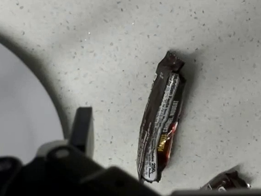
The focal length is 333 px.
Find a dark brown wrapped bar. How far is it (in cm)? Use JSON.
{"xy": [161, 121], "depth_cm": 31.2}
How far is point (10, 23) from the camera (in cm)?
30.6
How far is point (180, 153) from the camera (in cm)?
35.5
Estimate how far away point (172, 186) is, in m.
0.369
